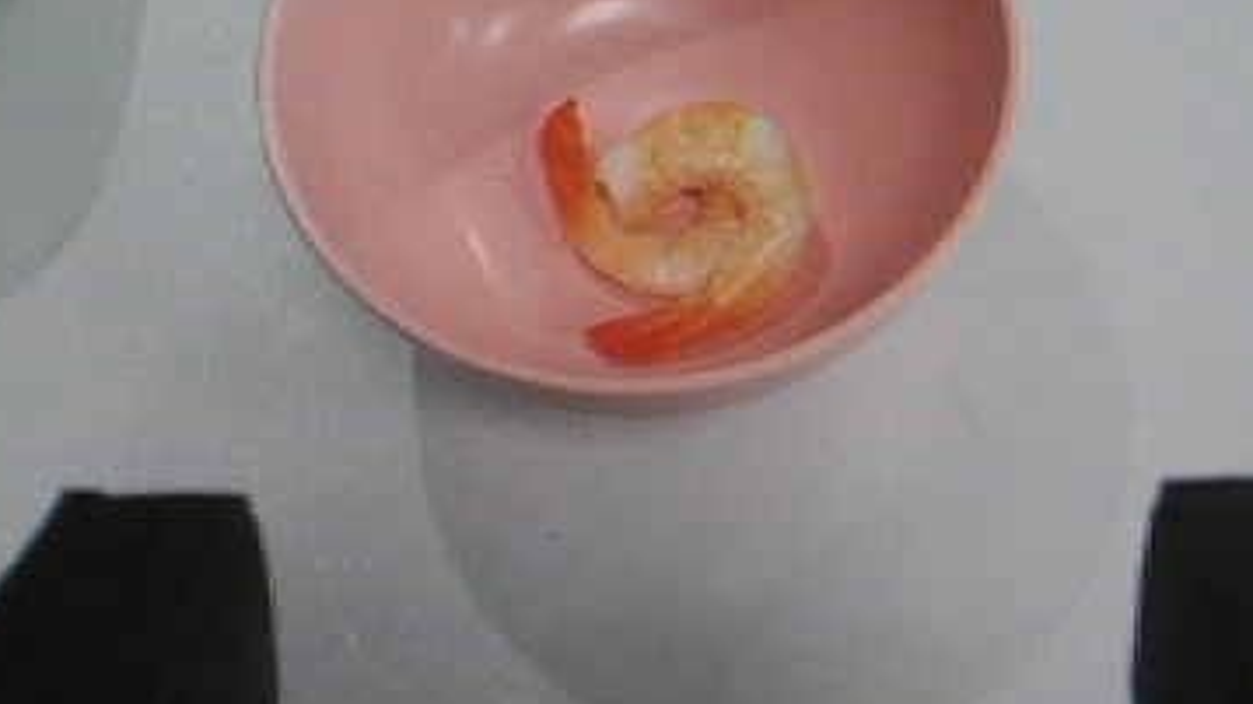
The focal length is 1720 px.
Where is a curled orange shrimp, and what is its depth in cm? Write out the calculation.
Position in the image: (691, 211)
Opposite edges: (569, 240), (804, 181)
Span in pixels = √((804 - 569)² + (240 - 181)²) = 242 px
Physical span ≈ 4.8 cm
Distance from the camera = focal length × physical span / span in pixels = 1720 × 4.8 / 242 = 34.1 cm
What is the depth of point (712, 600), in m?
0.316
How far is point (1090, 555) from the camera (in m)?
0.318
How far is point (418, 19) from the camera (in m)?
0.343
